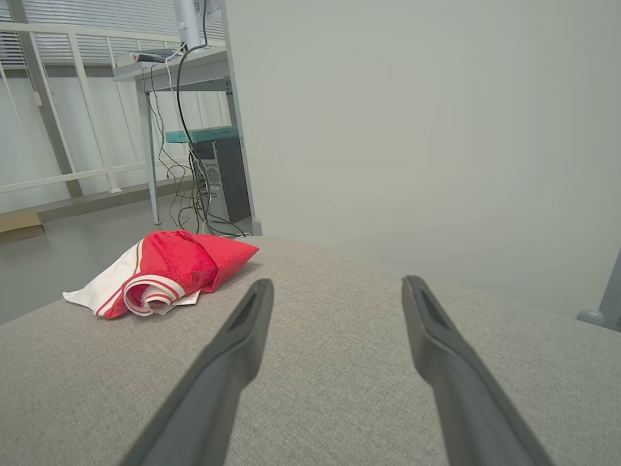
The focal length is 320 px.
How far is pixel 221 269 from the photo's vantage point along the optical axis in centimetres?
38.9

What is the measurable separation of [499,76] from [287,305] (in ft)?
1.66

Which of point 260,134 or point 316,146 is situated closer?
point 316,146

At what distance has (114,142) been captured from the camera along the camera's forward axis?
1825mm

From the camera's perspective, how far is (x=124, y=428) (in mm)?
227

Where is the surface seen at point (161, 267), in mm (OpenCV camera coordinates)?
(-163, 38, 361)

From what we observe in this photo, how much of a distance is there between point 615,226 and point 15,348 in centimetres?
79.3

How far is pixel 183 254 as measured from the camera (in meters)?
0.39

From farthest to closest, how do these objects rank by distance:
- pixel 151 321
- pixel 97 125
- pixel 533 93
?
pixel 97 125 → pixel 533 93 → pixel 151 321

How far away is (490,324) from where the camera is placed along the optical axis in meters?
0.31

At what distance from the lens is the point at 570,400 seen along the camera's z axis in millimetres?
214

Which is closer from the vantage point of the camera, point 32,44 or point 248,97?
point 248,97

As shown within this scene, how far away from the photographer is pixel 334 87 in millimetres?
738

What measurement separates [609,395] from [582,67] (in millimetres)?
457

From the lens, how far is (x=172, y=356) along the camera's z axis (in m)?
0.29

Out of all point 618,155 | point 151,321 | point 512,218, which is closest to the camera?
point 151,321

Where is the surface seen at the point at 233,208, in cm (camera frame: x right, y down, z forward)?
(-32.6, -10.2, 137.5)

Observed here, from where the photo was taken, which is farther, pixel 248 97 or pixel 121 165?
pixel 121 165

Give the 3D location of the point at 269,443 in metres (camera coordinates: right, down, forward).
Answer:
(-0.026, 0.134, 0.203)

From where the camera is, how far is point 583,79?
0.43m

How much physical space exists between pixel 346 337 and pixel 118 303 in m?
0.25

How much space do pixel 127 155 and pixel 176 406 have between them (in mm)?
2142

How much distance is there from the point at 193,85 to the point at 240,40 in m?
0.36
